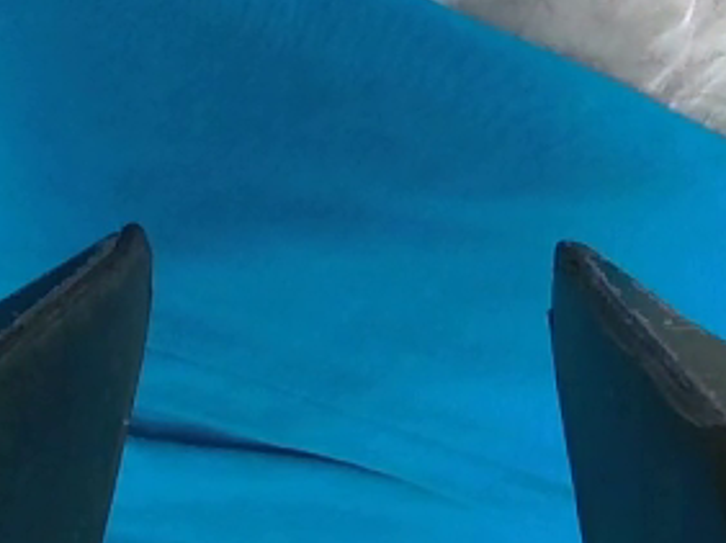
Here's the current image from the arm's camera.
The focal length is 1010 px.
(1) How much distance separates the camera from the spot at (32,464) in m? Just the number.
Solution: 0.107
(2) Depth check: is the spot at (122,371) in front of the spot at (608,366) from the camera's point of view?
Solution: no
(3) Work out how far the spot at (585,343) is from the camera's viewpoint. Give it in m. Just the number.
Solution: 0.128
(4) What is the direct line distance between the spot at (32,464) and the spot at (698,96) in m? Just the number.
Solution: 0.131
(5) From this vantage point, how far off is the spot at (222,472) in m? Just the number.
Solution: 0.206
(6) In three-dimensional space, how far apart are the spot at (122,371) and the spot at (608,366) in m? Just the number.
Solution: 0.066
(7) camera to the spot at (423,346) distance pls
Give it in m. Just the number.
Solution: 0.199
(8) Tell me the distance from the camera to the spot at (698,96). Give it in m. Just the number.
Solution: 0.181
